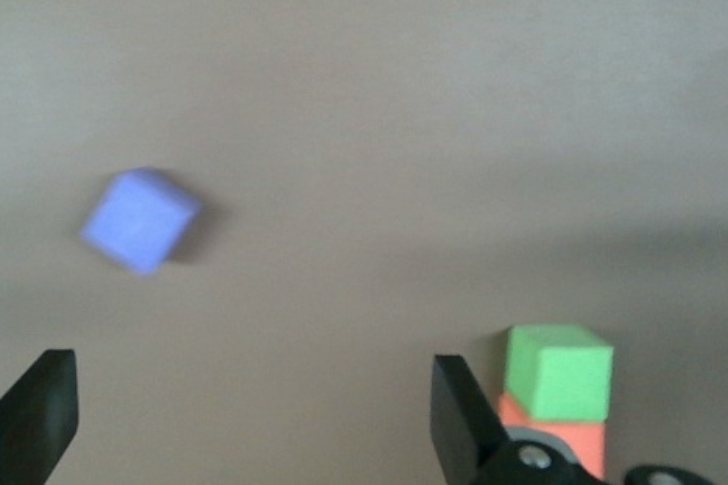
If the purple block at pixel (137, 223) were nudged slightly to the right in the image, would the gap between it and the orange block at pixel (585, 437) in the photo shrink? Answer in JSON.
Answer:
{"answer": "yes"}
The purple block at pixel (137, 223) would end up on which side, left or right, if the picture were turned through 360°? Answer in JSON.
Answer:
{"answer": "left"}
